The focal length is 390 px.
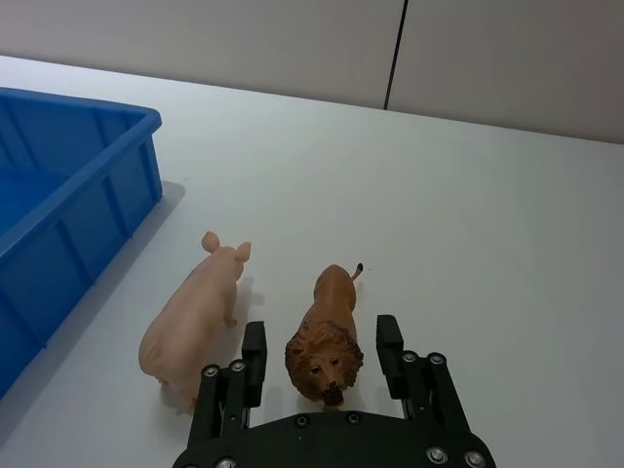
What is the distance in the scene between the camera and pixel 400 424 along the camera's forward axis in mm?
108

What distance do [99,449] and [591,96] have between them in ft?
1.824

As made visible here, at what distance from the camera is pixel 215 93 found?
481 millimetres

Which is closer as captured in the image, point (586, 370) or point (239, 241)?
point (586, 370)

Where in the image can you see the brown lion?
(331, 293)

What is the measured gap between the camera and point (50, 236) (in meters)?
0.202

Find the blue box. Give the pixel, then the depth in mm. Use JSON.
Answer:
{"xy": [98, 186], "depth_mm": 235}

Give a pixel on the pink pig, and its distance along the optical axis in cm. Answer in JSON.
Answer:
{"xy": [190, 316], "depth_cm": 17.9}

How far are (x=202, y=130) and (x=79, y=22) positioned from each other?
0.252 metres

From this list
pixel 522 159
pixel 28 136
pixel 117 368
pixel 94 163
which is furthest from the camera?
pixel 522 159

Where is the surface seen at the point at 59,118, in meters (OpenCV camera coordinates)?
(-0.192, -0.089, 0.292)

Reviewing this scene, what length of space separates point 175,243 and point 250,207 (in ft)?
0.223

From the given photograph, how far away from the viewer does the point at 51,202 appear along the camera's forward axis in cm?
20.3

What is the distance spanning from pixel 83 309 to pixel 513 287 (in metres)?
0.287

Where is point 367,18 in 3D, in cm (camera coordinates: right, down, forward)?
(6.3, -24.2, 42.5)

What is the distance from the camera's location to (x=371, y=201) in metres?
0.335

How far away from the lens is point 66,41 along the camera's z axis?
1.665ft

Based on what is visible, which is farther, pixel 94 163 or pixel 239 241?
pixel 239 241

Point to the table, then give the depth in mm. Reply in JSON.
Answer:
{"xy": [468, 215], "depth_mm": 326}

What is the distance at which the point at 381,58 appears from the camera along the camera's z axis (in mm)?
452

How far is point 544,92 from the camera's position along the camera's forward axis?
0.442 meters
